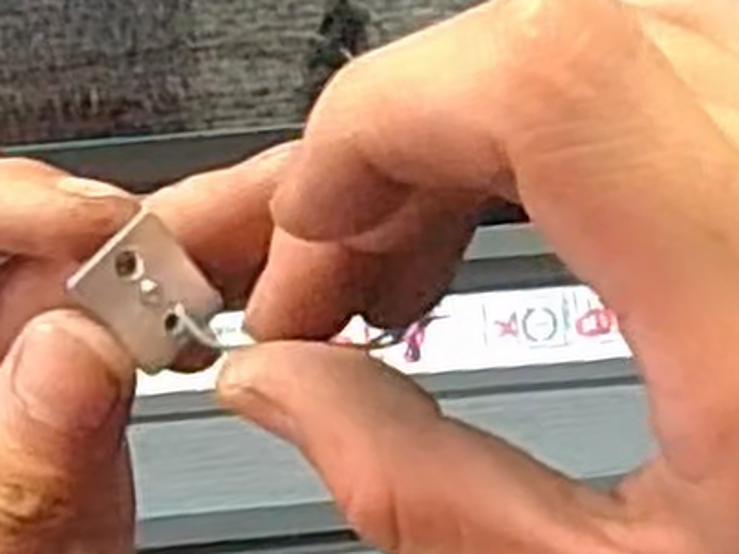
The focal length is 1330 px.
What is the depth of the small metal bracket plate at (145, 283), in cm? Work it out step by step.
Edge pixels: (102, 246), (211, 366)
True size ≈ 2.4 cm
Size in the image = sqrt((211 - 102)^2 + (366 - 246)^2) = 162 px
Distance = focal length * true size / size in the image = 1330 * 2.4 / 162 = 19.7 cm
